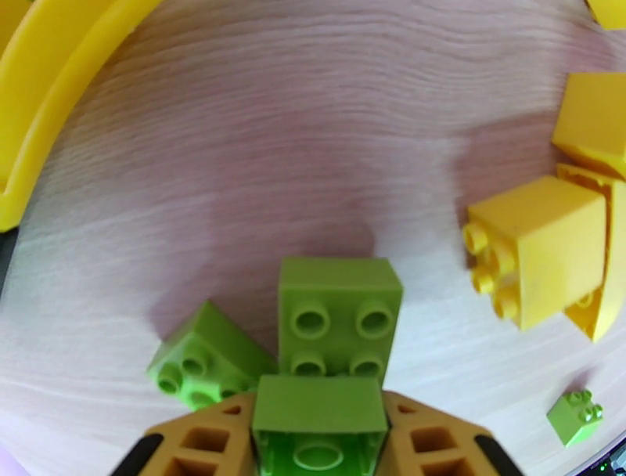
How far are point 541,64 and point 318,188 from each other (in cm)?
9.4

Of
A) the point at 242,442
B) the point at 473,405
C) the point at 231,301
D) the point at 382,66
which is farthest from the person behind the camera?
the point at 473,405

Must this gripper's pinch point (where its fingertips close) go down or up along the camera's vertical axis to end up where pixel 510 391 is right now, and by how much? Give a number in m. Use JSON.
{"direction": "down", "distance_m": 0.027}

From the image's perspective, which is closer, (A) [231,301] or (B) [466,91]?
(B) [466,91]

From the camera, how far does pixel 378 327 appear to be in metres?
0.082

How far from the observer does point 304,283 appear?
0.268 ft

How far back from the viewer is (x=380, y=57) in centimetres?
8.2

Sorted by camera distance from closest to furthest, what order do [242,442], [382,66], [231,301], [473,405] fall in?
1. [242,442]
2. [382,66]
3. [231,301]
4. [473,405]

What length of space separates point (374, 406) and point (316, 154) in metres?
0.069

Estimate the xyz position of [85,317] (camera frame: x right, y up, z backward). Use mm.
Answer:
(-98, -31, -111)

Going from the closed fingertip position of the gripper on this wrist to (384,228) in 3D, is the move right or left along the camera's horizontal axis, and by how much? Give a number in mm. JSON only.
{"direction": "right", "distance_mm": 19}

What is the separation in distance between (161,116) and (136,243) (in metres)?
0.043

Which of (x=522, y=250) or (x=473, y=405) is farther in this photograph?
(x=473, y=405)

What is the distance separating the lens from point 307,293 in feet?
0.264

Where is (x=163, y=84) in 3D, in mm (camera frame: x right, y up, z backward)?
(-46, 48, -82)

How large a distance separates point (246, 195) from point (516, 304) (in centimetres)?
8.5

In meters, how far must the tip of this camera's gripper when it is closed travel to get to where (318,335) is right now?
0.028

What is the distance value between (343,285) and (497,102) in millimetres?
76

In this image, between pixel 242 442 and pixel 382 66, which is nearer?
pixel 242 442

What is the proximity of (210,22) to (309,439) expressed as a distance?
0.116 metres

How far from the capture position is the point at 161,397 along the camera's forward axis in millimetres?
126

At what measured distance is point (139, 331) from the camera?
113 millimetres

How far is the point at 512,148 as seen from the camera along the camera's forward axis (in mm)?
91

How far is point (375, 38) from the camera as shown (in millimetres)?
80

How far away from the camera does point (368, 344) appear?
0.277 feet

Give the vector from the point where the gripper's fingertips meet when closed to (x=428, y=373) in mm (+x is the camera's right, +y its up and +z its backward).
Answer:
(44, -5, -32)

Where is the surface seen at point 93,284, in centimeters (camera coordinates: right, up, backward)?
(-8.7, -1.6, -10.5)
